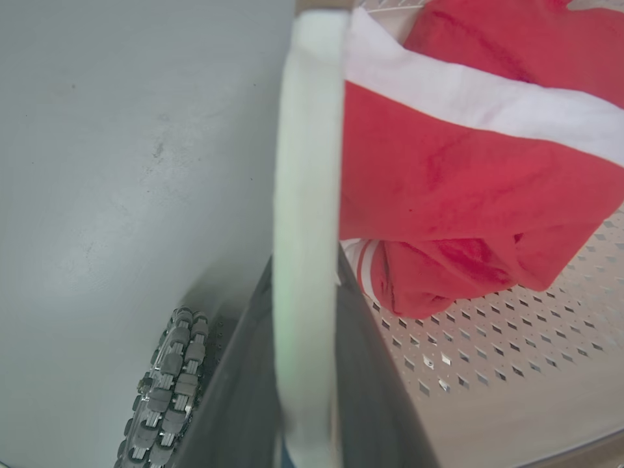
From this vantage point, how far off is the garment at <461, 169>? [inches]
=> 7.2
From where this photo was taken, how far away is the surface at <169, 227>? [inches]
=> 17.1
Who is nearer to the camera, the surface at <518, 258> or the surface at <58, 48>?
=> surface at <518, 258>
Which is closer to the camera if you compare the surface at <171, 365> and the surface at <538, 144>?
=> surface at <538, 144>
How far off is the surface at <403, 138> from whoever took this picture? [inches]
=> 7.3
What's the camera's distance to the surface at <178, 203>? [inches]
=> 16.7
